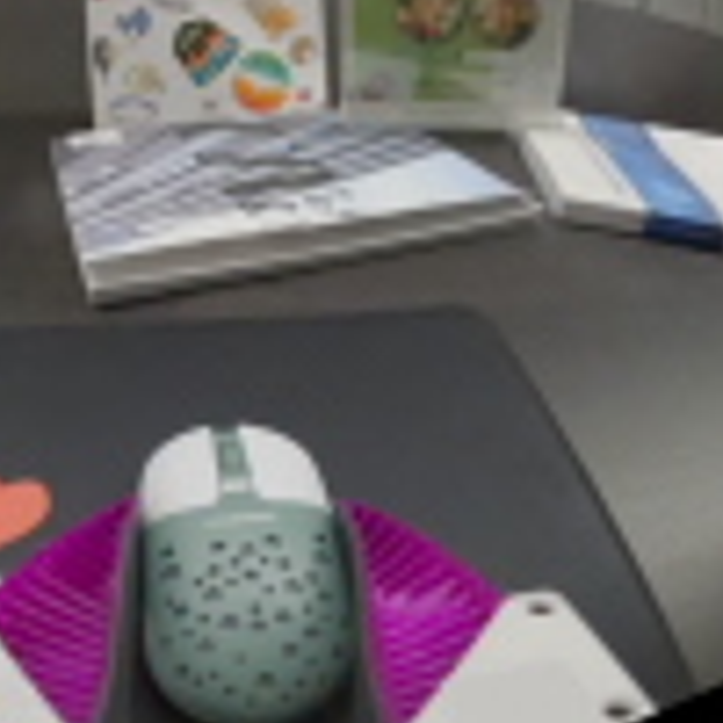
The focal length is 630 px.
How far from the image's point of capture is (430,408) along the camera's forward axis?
268mm

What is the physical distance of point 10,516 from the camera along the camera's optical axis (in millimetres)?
190

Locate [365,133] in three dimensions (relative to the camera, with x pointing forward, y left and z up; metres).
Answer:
(0.502, -0.007, 0.187)

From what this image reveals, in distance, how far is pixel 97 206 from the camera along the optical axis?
0.351 metres

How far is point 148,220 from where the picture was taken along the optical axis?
0.342 meters

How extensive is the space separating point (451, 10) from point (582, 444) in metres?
0.388

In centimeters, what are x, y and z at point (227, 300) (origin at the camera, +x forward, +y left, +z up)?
(31.6, 6.8, 3.1)

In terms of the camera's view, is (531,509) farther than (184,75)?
No

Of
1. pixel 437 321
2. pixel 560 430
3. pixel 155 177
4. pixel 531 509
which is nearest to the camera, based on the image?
pixel 531 509

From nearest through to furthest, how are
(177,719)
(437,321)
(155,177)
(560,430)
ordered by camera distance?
(177,719)
(560,430)
(437,321)
(155,177)

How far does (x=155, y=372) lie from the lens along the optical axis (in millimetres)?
262

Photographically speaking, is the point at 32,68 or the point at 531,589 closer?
the point at 531,589

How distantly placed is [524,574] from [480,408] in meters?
0.084

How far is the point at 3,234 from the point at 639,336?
0.382 meters

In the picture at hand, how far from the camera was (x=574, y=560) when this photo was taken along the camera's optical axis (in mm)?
212

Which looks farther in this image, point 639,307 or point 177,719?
point 639,307

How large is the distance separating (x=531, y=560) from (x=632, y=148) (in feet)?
1.505

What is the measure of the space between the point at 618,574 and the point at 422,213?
24.5 centimetres

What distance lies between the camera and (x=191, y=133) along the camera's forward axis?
46.5cm

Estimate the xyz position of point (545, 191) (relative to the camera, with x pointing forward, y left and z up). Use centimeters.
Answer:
(46.0, -14.6, 12.3)

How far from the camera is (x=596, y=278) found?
1.254ft

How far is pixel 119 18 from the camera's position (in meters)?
0.435

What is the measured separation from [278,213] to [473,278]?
122mm
